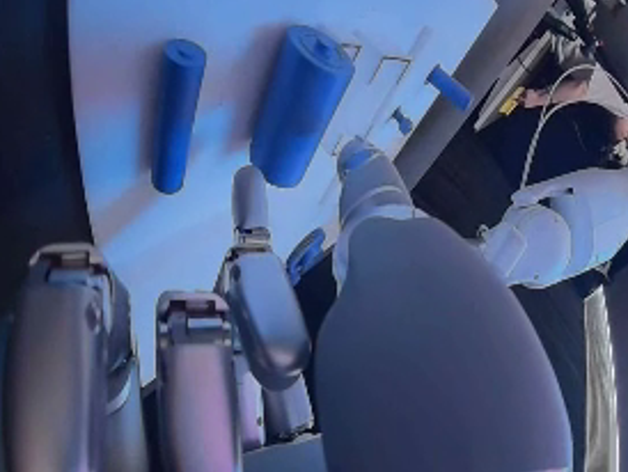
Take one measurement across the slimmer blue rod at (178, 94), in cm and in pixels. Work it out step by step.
Real size ~ 4.9 cm
Edges: (168, 194), (185, 39)
Apparent size = sqrt((185 - 168)**2 + (194 - 39)**2) = 156 px
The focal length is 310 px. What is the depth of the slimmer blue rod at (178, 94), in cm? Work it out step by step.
Depth = focal length * real size / apparent size = 310 * 4.9 / 156 = 9.7 cm
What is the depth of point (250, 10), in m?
0.099
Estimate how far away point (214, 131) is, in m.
0.134
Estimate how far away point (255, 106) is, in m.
0.142
